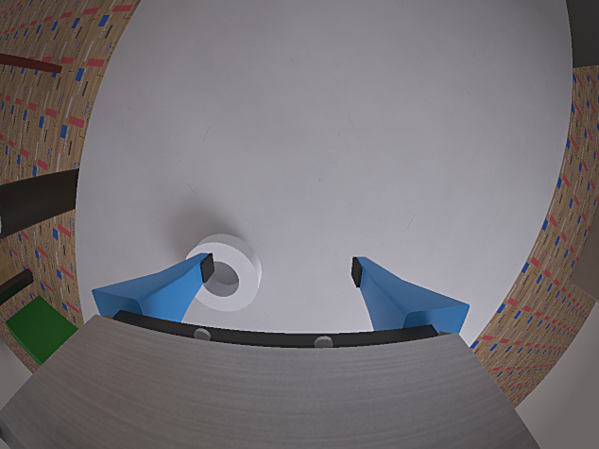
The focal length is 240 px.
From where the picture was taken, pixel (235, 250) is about 0.165 m away.
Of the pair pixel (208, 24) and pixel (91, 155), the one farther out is pixel (91, 155).
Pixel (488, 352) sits 1.123 m from the camera.
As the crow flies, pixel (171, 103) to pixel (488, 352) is 2.014 m.
